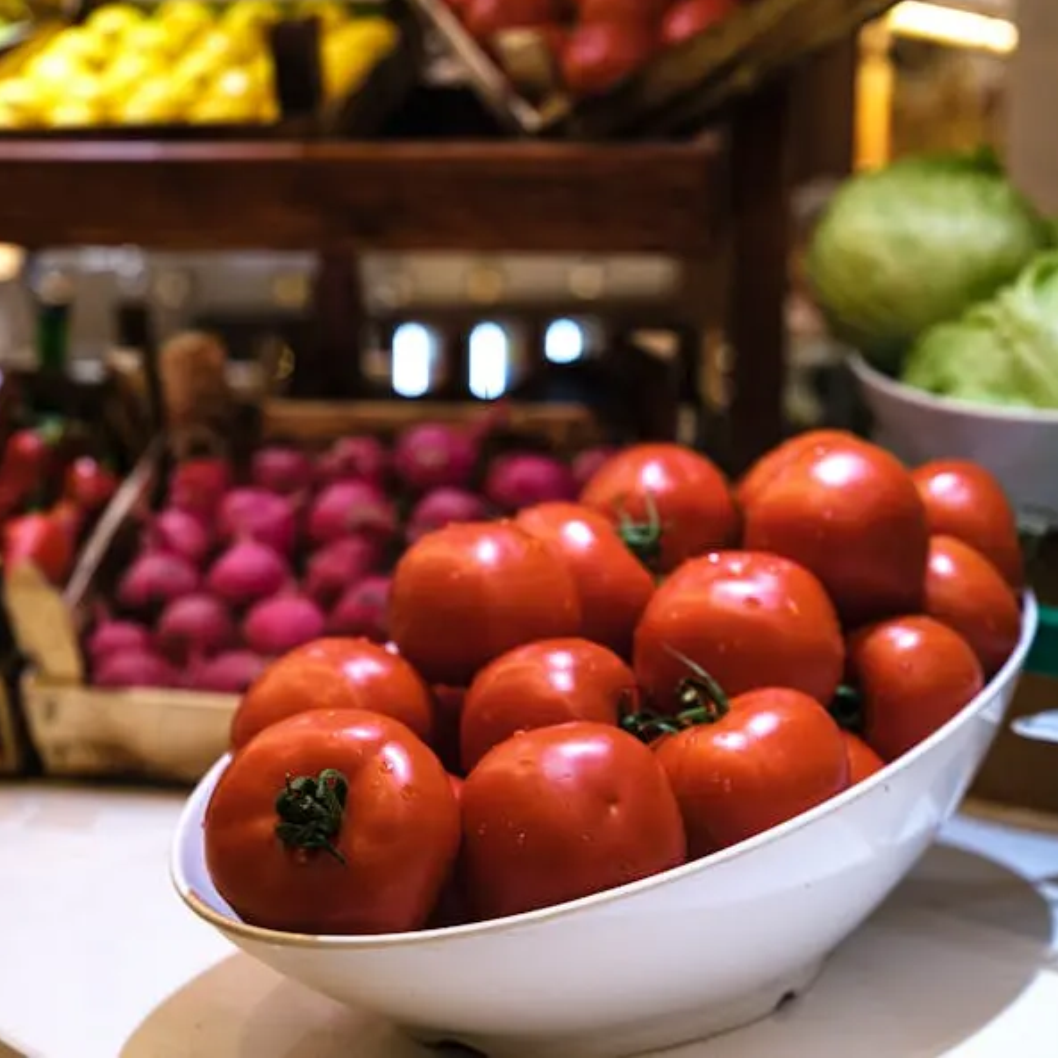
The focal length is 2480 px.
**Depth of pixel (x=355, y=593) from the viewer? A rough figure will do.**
4 feet

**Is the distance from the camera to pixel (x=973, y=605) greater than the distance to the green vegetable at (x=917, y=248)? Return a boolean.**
False

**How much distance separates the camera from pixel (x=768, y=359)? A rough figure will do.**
5 feet

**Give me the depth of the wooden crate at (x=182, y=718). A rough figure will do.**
4 feet

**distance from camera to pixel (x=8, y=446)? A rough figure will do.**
5 feet

